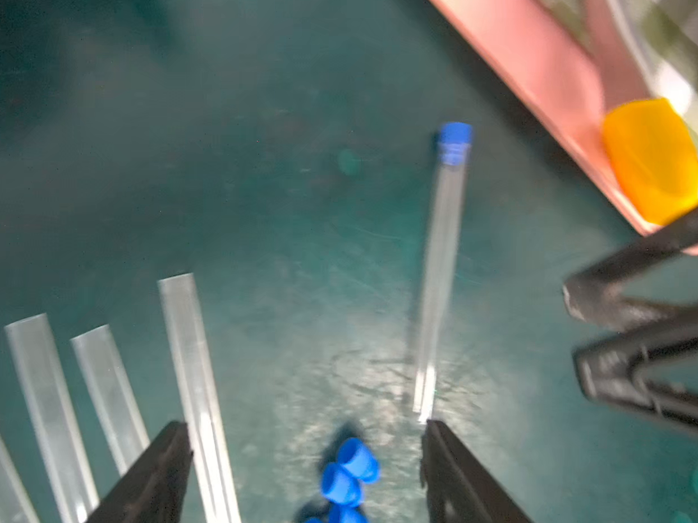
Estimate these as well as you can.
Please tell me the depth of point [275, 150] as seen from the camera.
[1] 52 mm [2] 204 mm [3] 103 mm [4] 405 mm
2
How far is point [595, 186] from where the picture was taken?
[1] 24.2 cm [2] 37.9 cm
1
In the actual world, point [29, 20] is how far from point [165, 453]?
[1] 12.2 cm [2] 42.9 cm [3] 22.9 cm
3
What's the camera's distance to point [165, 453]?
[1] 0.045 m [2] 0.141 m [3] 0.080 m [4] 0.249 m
3
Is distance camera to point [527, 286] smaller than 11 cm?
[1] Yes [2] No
2
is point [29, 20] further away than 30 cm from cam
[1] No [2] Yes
1
